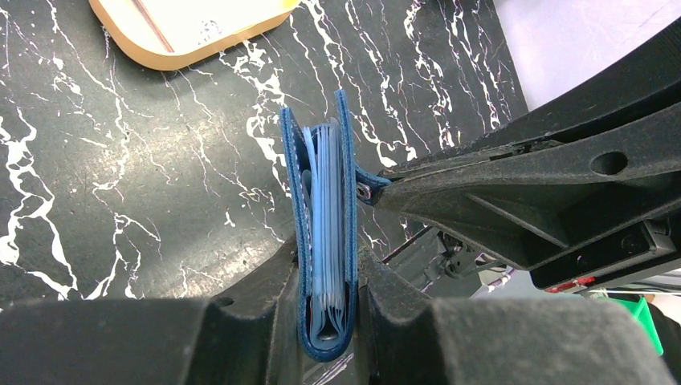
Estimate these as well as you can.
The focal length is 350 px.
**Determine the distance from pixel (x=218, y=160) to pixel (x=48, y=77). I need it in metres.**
0.142 metres

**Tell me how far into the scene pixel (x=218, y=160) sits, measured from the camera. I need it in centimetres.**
It's 33.3 centimetres away.

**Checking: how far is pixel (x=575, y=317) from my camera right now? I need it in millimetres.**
Close to 32 millimetres.

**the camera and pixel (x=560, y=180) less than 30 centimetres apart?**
yep

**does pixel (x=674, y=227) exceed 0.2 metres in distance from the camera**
nope

